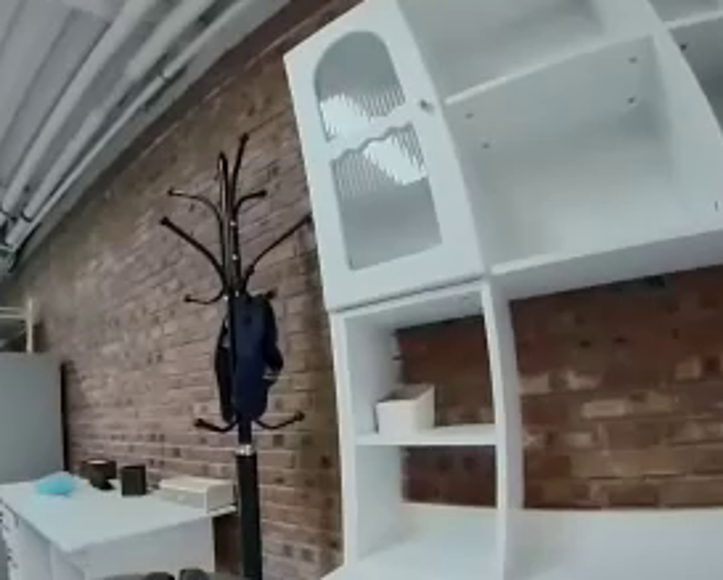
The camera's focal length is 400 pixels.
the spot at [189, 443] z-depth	1.44m.
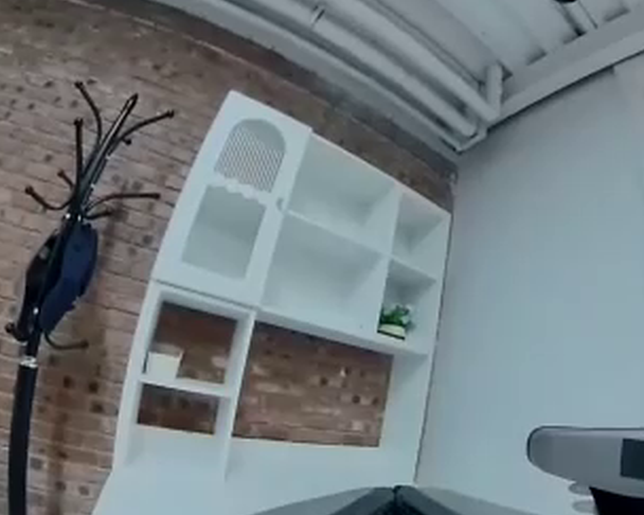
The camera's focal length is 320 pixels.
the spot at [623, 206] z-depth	0.98m.
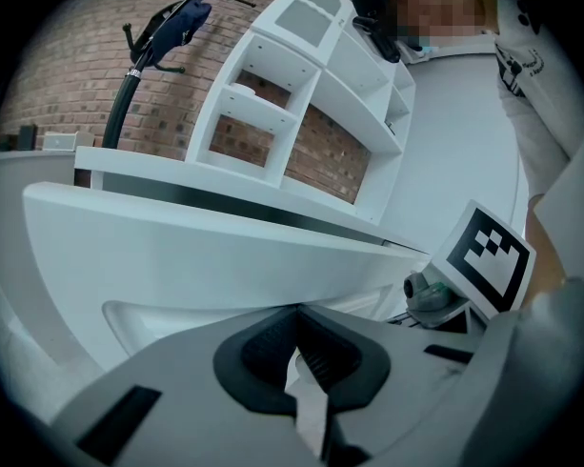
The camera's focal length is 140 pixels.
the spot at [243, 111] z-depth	0.44m.
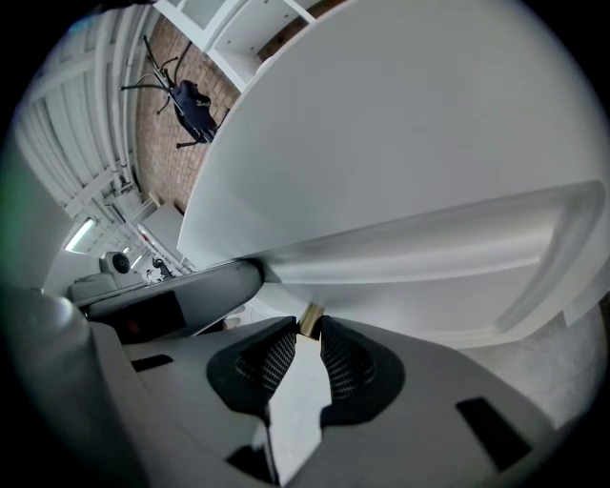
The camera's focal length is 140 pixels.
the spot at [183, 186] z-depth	1.34m.
